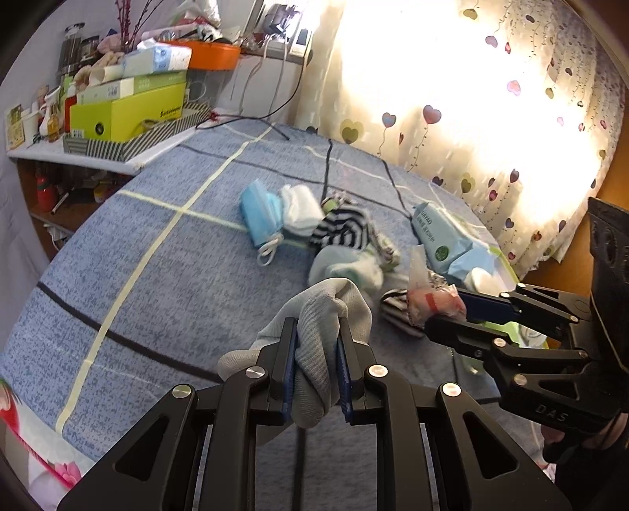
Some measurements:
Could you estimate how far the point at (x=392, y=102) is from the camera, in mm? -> It's roughly 551 mm from the lens.
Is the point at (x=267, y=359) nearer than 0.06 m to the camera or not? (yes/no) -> No.
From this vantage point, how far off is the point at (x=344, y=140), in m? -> The point at (x=344, y=140) sits about 0.626 m away.
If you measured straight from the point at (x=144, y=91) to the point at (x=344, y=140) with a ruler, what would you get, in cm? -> Best guess: 53.4 cm.
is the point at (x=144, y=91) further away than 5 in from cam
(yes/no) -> Yes.
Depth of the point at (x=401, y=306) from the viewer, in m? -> Roughly 0.214 m.
